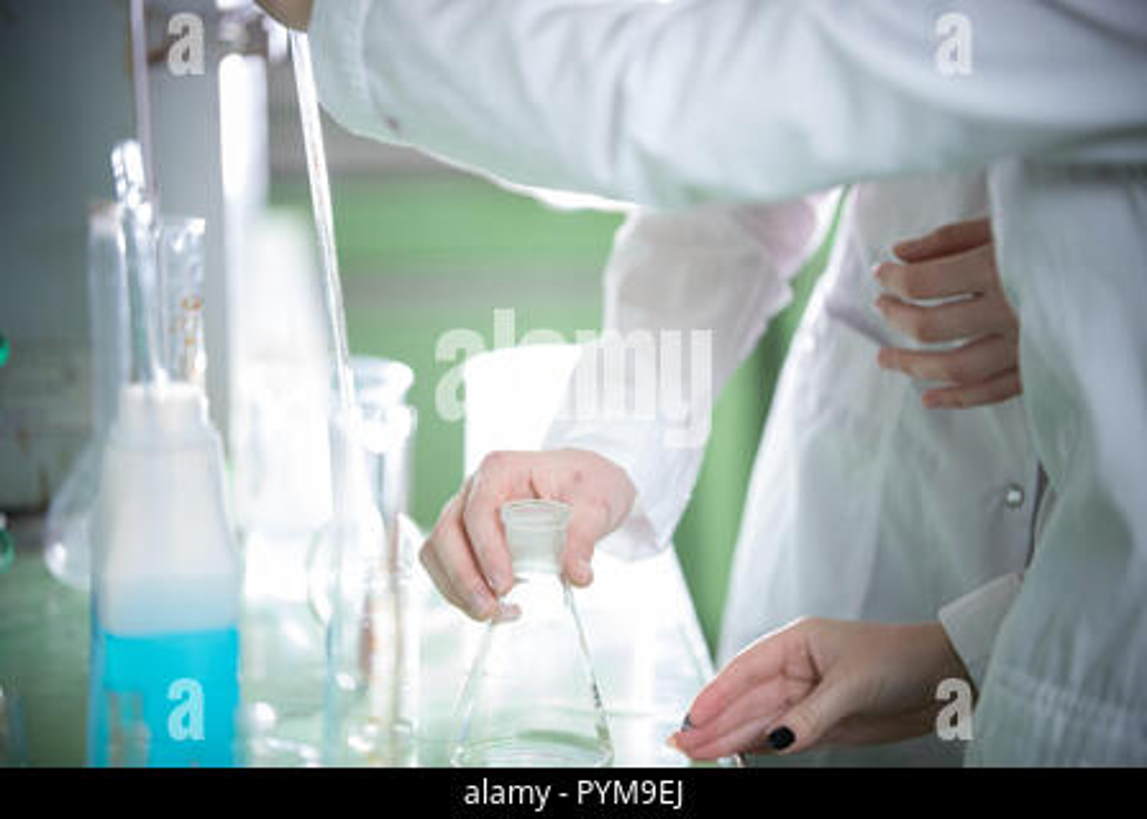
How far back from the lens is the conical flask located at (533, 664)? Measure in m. 0.895 m
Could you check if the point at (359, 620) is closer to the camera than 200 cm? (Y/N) Y
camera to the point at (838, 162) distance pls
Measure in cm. 79.9 cm
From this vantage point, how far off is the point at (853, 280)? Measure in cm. 126.2 cm
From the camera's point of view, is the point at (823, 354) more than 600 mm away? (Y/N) Y
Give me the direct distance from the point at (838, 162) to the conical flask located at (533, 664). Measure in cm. 30.8 cm
